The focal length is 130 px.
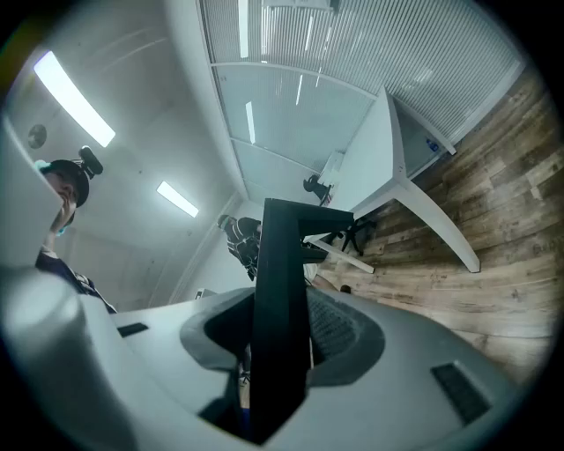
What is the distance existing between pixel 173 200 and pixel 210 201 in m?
1.22

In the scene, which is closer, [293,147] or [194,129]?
[293,147]

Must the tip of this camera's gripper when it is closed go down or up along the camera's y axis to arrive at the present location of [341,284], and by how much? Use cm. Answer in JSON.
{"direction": "down", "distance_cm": 69.9}

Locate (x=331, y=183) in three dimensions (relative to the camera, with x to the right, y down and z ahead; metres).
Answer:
(0.362, -0.296, 0.919)

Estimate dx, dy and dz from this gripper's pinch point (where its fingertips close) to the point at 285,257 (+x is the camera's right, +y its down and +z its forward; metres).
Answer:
(0.010, -0.024, 0.006)

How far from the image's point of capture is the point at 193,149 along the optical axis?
1.97m

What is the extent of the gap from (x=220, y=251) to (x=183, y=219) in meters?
1.38

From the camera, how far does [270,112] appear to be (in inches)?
45.99

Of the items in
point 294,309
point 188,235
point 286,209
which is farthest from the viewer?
point 188,235

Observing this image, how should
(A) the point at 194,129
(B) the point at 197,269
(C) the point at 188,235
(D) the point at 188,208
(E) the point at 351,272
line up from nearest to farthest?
(E) the point at 351,272 → (A) the point at 194,129 → (D) the point at 188,208 → (C) the point at 188,235 → (B) the point at 197,269

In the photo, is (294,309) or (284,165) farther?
(284,165)

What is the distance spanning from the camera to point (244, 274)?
3323 millimetres

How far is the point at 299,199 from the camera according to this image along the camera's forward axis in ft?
8.35

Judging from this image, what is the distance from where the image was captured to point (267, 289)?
99 millimetres

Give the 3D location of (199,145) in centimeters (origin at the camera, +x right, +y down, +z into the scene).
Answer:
(-153.8, -146.2, 203.9)

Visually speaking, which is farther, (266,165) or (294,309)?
(266,165)

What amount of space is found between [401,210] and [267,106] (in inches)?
67.55

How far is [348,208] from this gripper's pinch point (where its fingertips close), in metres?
0.46

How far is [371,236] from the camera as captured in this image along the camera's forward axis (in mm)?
1385

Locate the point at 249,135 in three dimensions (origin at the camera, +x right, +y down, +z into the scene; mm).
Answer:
(-444, -1221, 1603)

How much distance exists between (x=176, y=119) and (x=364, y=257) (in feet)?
10.63

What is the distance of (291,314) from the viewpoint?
0.09 meters

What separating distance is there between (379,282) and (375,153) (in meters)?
1.07

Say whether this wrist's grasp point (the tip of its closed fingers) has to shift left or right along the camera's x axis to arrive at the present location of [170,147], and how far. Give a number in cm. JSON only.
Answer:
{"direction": "left", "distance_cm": 179.7}

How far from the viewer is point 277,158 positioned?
1809mm

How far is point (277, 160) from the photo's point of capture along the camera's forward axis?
6.060 feet

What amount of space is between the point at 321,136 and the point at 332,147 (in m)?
0.16
